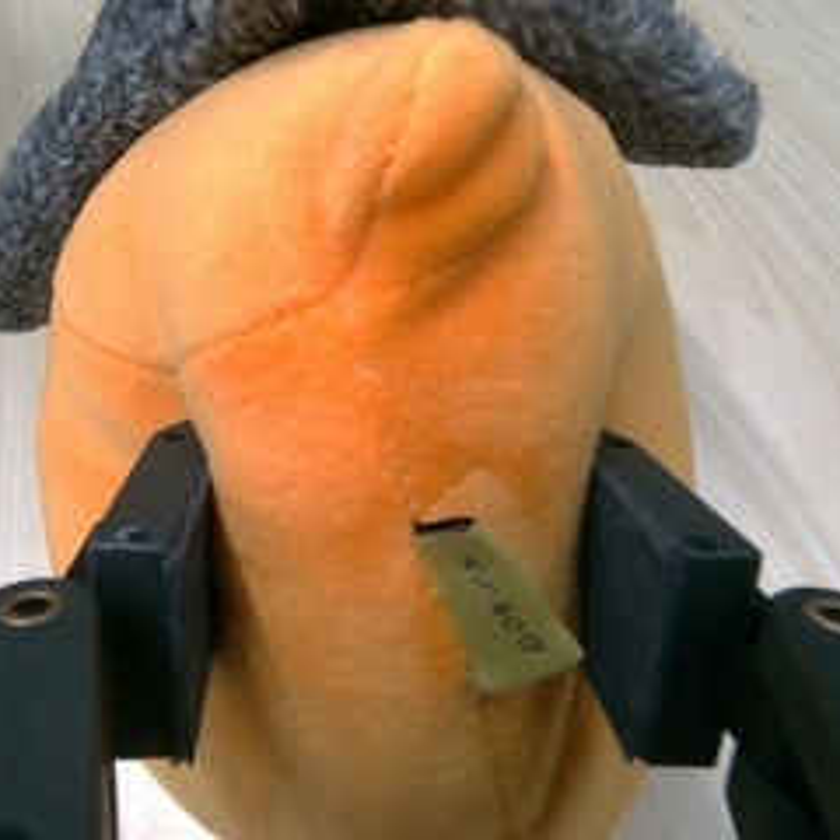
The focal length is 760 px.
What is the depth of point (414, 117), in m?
0.072
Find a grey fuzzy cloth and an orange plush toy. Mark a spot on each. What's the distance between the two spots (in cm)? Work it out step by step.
Grey fuzzy cloth: at (624, 50), depth ≈ 9.5 cm
Orange plush toy: at (358, 288), depth ≈ 7.8 cm
Gap across the image ≈ 4.8 cm
Depth gap = 9.5 - 7.8 = 1.7 cm
Total distance = √(gap across the image² + depth gap²) = √(4.8² + 1.7²) = 5.1 cm
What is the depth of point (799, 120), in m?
0.279
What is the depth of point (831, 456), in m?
0.199
